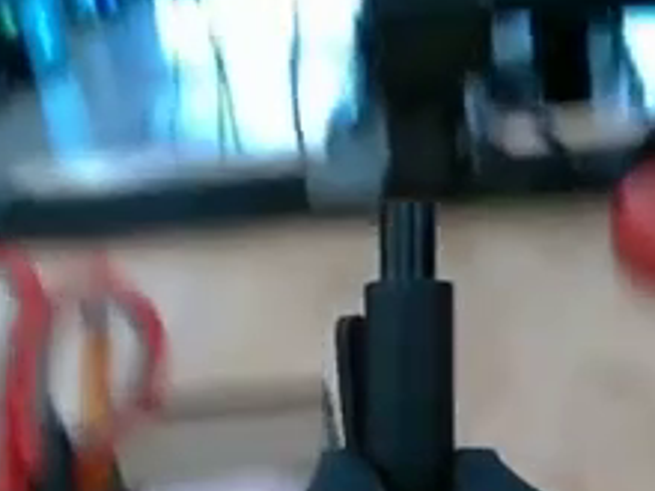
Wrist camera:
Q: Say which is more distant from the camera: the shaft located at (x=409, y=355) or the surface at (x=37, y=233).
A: the surface at (x=37, y=233)
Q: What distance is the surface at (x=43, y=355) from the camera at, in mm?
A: about 256 mm
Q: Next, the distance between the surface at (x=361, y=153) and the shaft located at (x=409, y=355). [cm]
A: about 60.7 cm
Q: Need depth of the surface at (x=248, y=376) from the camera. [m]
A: about 0.488 m
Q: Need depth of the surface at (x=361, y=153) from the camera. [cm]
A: about 70.5 cm
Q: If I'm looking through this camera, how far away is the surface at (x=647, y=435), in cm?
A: about 39.7 cm
